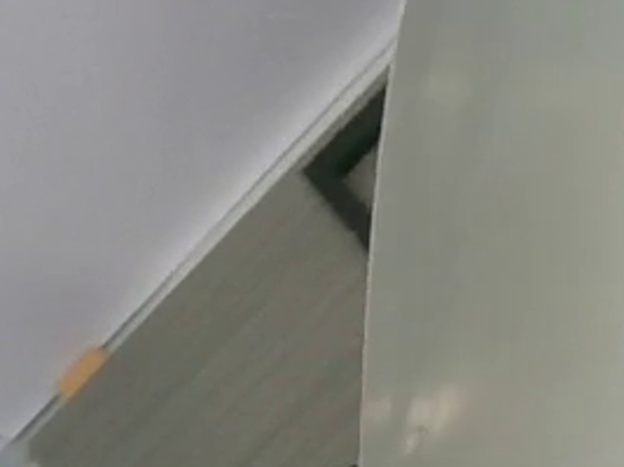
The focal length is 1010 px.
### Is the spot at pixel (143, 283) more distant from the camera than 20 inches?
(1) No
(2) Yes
(2)

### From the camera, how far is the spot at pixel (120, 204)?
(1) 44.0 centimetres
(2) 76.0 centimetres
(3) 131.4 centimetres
(2)

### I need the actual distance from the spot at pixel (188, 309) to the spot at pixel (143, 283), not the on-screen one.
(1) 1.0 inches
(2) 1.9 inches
(2)

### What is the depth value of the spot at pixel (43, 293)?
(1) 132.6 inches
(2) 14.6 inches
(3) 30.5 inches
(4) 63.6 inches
(3)

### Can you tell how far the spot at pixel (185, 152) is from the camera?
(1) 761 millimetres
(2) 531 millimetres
(1)

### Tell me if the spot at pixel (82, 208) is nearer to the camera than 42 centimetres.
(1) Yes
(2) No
(2)

